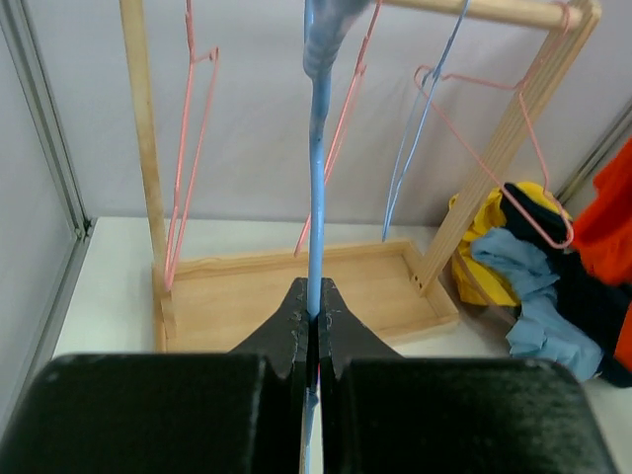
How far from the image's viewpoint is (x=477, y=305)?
84.8 cm

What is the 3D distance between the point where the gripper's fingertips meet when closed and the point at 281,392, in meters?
0.106

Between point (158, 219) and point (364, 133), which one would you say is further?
point (364, 133)

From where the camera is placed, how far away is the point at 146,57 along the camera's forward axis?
13.86 inches

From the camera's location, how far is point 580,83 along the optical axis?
0.805m

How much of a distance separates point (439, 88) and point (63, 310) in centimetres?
82.0

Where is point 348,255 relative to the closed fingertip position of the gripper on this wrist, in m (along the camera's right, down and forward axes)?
(0.068, 0.020, 0.721)

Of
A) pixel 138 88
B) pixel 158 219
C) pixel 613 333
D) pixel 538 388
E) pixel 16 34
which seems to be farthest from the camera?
pixel 613 333

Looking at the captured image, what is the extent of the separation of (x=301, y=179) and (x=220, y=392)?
2.778 ft

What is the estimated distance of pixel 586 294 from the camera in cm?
76.3

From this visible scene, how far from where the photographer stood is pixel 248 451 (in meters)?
0.034

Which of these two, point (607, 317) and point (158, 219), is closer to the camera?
point (158, 219)

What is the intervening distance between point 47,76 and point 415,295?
79.2 centimetres

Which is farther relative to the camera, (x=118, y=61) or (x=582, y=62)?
(x=582, y=62)

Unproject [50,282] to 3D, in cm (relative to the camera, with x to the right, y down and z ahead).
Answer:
(-50.2, 8.3, 71.4)

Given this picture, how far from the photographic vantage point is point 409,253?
90.4 centimetres

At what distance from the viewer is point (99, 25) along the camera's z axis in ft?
1.913

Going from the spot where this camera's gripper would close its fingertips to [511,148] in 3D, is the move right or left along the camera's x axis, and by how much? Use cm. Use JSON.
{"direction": "right", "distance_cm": 29.7}

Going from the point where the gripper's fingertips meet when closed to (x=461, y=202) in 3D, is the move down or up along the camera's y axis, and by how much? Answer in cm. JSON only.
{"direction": "up", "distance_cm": 8.3}

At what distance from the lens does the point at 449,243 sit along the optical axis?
2.436 feet

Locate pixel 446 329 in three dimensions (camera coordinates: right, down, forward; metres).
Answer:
(0.259, 0.183, 0.773)

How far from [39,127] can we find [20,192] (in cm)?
12.4

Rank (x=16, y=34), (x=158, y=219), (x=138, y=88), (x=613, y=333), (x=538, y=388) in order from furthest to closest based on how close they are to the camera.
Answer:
(x=613, y=333)
(x=16, y=34)
(x=158, y=219)
(x=138, y=88)
(x=538, y=388)

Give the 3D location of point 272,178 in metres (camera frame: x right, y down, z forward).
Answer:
(-0.103, -0.133, 0.849)

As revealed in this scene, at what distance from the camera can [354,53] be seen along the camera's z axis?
0.678 m

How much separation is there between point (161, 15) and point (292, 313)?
0.647 m

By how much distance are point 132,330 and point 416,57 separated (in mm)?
706
